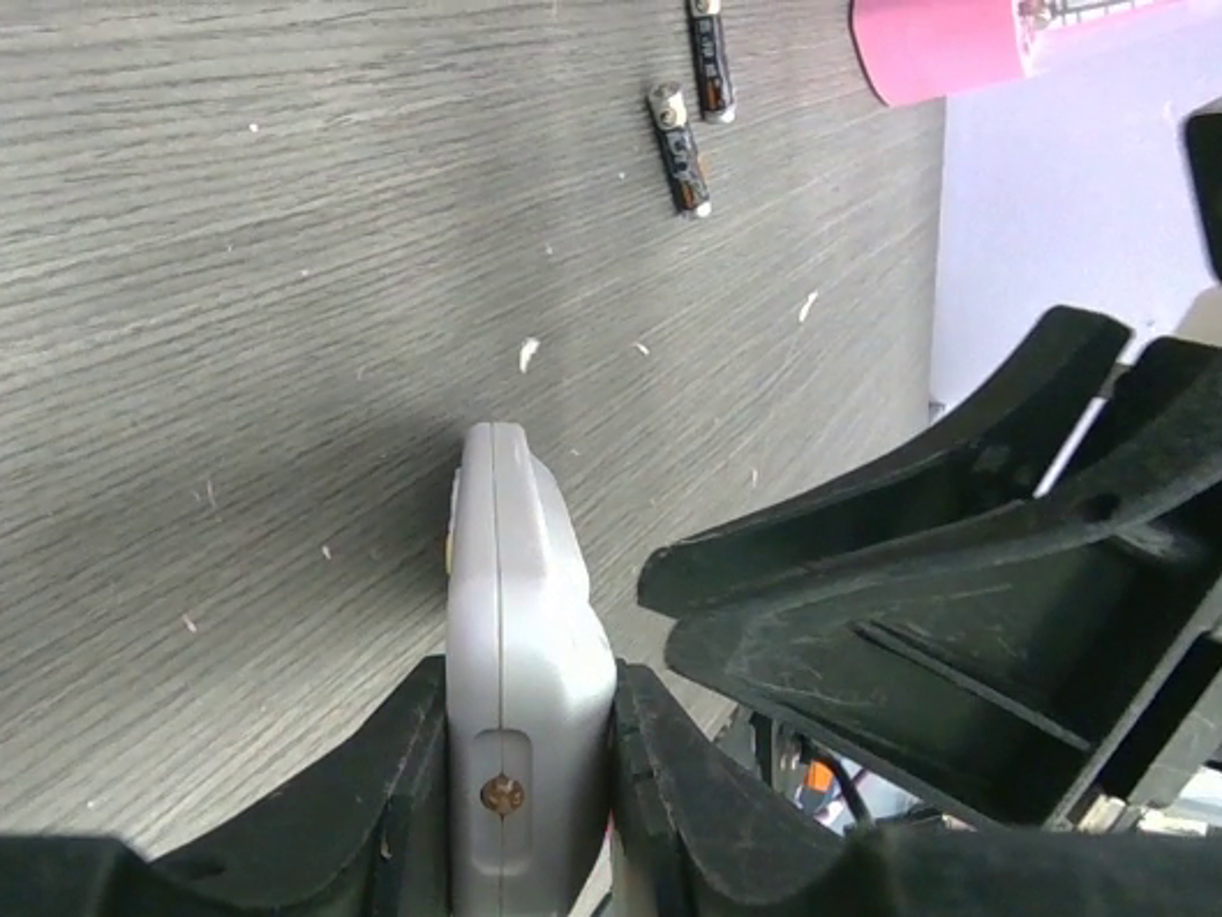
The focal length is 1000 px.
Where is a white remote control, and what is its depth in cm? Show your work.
Location: (527, 657)
Edge pixels: (446, 681), (615, 681)
Apparent size = 615 − 446 = 169 px
Real size ≈ 2.0 cm
Depth = focal length × real size ÷ apparent size = 1000 × 2.0 ÷ 169 = 11.8 cm
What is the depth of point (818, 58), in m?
0.412
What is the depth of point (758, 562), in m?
0.224
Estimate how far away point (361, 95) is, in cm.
19.0
